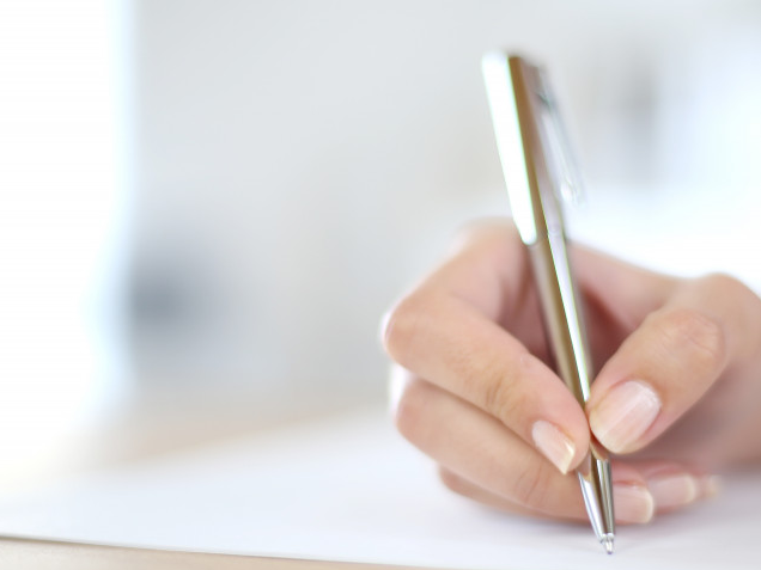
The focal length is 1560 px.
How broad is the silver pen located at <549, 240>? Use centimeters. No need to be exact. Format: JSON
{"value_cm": 1}
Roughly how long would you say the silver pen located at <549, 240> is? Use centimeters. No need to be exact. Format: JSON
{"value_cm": 13}
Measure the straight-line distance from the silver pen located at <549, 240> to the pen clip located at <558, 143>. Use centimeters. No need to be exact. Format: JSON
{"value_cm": 5}
